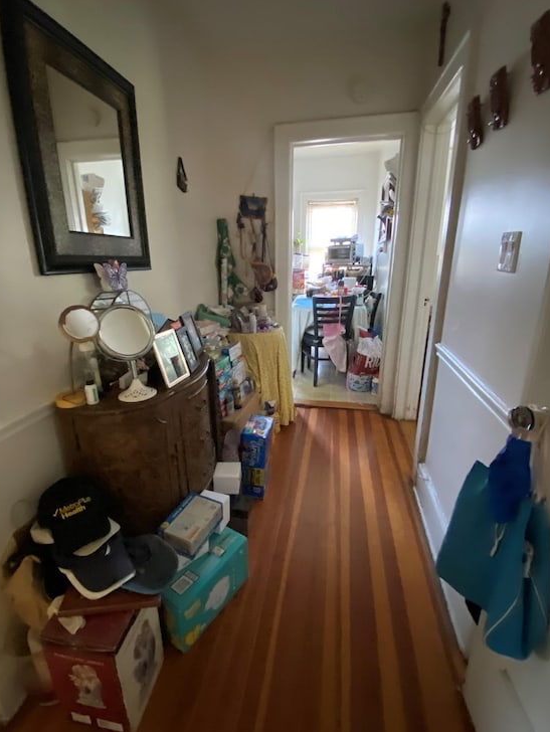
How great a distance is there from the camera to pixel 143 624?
1.02 m

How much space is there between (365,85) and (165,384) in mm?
2347

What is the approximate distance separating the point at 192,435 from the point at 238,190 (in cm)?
197

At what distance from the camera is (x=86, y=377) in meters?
1.24

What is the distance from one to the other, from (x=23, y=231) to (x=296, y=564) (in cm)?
166

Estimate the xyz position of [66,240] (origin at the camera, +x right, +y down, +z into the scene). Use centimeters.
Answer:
(-75, -45, 117)

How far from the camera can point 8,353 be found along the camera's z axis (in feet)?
3.32

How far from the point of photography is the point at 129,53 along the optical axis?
1513mm

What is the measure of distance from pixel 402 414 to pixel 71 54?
9.27 ft

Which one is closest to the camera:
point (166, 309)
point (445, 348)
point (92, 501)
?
point (92, 501)

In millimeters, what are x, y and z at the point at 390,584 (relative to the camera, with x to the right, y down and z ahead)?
(479, 916, 1428)

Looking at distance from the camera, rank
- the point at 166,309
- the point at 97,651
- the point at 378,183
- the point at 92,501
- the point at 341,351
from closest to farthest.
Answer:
the point at 97,651
the point at 92,501
the point at 166,309
the point at 341,351
the point at 378,183

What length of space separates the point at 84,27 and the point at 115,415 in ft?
4.89

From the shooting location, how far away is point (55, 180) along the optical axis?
1.11 metres

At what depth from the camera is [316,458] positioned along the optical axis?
2.28 metres

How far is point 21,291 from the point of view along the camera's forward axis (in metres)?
1.04

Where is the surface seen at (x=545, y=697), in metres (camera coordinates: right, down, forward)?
(0.55, 0.68, 0.71)

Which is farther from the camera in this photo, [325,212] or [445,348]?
[325,212]

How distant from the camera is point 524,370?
0.91 metres

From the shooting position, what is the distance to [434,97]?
190 cm

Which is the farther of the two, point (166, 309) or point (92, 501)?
point (166, 309)

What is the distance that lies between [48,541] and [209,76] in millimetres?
2854

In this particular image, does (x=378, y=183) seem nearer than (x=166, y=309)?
No
